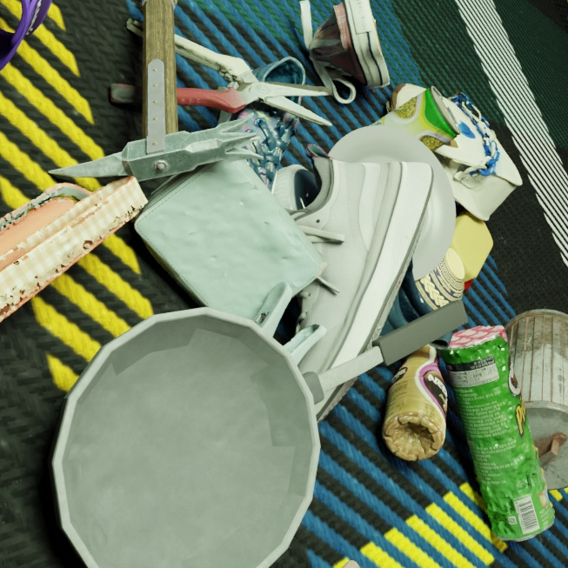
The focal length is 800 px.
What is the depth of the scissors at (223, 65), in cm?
68.7
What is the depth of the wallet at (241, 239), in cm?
61.6
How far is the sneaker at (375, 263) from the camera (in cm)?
78.4
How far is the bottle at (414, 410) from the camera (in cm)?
80.7
